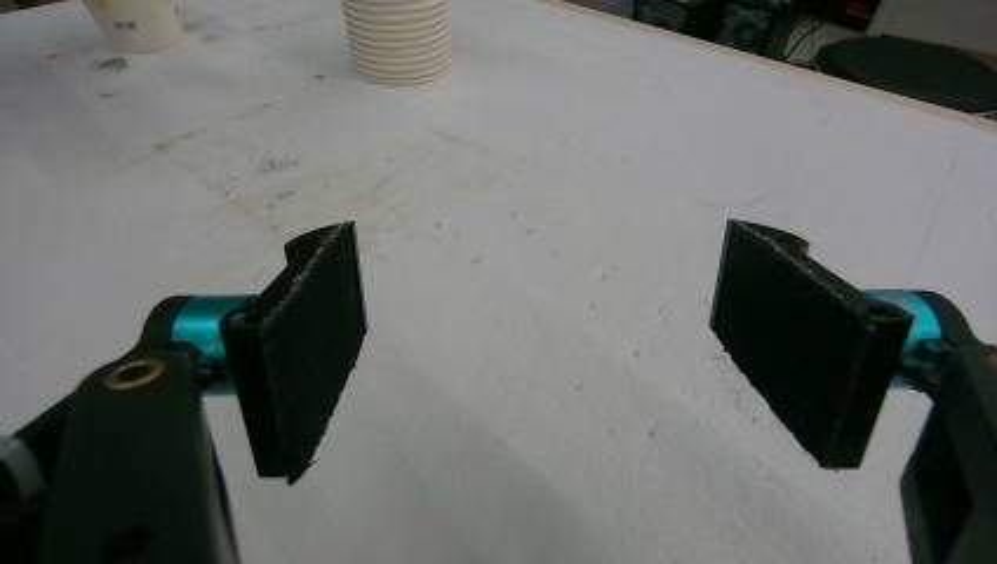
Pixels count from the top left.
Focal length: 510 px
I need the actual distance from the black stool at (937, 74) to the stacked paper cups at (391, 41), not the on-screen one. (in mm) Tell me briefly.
About 1049 millimetres.

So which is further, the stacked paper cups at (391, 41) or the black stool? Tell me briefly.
Looks like the black stool.

